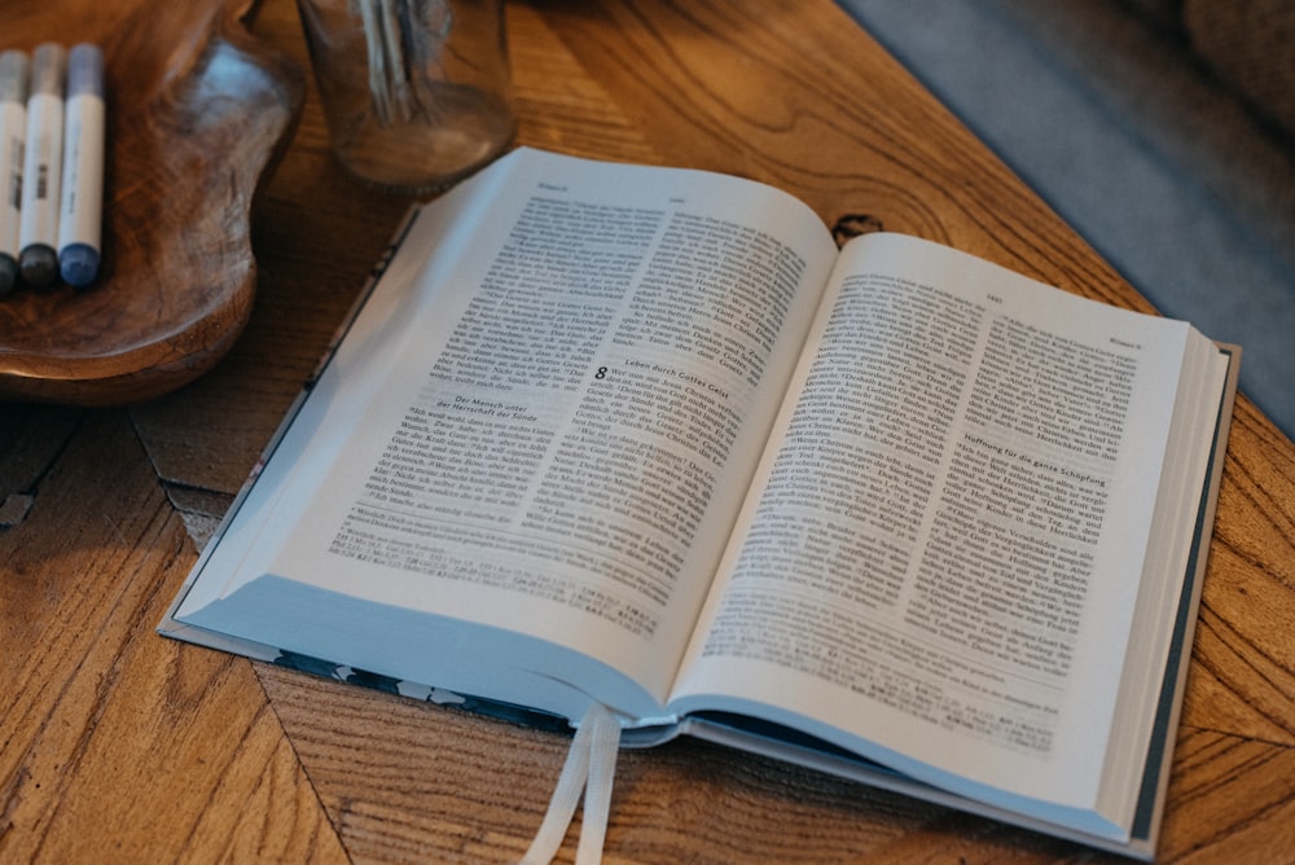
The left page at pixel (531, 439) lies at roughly 58.8cm from the camera.
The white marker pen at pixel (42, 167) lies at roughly 65.5cm from the camera.
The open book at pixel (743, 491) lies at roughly 58.5cm from the camera.
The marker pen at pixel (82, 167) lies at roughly 65.7cm from the camera.
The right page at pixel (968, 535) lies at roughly 57.1cm from the camera.
